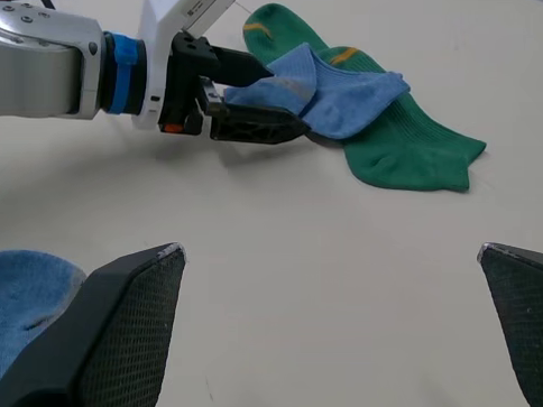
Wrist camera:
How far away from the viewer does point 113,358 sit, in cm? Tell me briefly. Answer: From the viewpoint of this photo, point 113,358 is 6.6 cm away.
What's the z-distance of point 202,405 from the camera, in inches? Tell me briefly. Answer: In camera coordinates, point 202,405 has a depth of 7.9 in.
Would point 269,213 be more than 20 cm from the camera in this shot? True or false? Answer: True
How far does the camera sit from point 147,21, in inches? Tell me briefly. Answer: The range from the camera to point 147,21 is 11.5 in.
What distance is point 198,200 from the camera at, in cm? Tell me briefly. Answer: From where the picture was taken, point 198,200 is about 31.1 cm away.
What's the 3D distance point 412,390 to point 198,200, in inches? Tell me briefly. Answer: The distance separating point 412,390 and point 198,200 is roughly 7.3 in.
